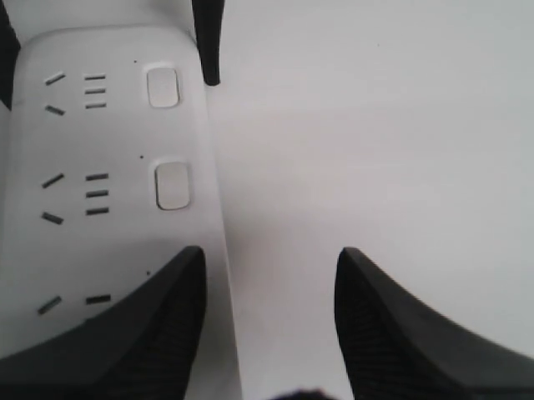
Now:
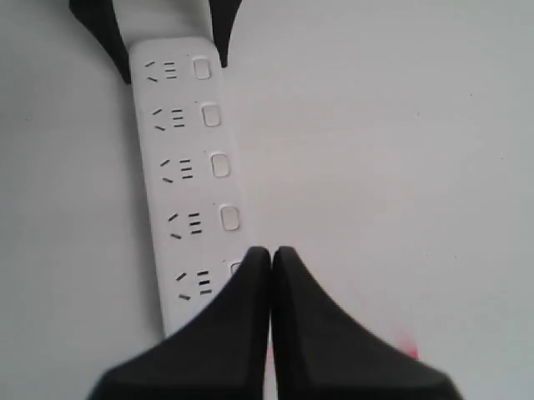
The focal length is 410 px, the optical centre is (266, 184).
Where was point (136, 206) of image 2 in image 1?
out of view
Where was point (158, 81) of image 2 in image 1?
[66, 113]
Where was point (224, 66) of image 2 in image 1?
[210, 83]
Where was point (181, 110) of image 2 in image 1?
[109, 175]
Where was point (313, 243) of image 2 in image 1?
out of view
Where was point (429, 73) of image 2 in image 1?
out of view
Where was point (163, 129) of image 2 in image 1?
[63, 220]
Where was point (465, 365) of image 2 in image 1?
out of view
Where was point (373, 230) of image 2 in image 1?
out of view
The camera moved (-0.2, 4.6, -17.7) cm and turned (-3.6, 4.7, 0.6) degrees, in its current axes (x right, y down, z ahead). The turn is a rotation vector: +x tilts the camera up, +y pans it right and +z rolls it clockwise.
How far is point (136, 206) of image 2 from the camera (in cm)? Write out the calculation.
Match in image 1: out of view, so can't triangulate
Depth by eye ≈ 31.7 cm
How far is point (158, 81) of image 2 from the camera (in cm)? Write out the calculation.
Match in image 1: (66, 113)
Lens distortion: small
Without the rotation = (66, 113) rotated by (3.6, -4.7, -0.6) degrees = (19, 85)
Shift in x = 19 - 158 = -139 px
Pixels from centre = 19 - 266 = -247 px
Depth = (focal length · move right - pixels from centre · move ahead) / shift = (410 · (-0.2) - (-247) · (-17.7)) / (-139) = (-82 - 4371.9) / (-139) = -4453.9 / (-139) = 32.0 cm
